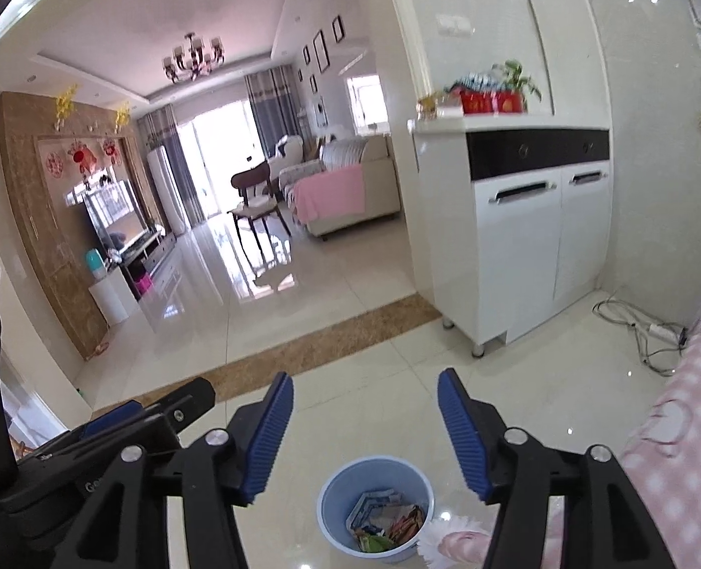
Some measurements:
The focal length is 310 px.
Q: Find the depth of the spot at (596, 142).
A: 86 cm.
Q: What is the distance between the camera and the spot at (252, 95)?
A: 469 cm.
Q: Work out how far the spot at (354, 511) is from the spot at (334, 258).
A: 185 cm.
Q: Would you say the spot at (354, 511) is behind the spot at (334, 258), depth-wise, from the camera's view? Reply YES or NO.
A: NO.
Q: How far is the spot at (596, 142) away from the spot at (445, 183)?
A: 76 cm.
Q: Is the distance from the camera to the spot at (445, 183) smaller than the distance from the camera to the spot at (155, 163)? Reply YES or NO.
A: YES.
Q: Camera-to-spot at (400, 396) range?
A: 105 cm.
